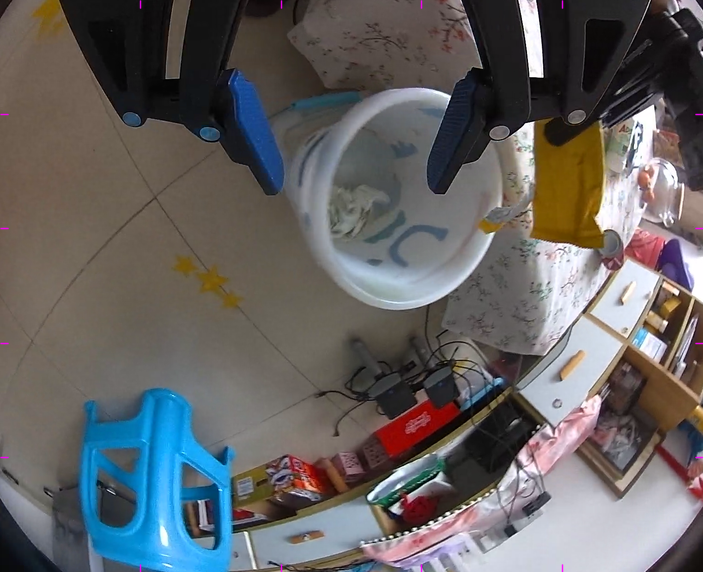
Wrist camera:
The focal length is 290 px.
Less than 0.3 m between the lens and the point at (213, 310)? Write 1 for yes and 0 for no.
0
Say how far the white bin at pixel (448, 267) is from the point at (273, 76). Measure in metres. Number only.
0.404
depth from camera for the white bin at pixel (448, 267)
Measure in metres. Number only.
0.275
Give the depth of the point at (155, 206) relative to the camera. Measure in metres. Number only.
0.392
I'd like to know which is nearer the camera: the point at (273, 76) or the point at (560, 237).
point at (560, 237)
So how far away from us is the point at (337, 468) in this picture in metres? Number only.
0.860
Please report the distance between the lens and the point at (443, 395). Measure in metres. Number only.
0.710
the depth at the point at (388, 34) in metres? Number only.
0.197
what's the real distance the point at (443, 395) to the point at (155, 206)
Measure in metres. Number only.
0.794
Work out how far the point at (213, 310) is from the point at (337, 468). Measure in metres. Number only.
0.723
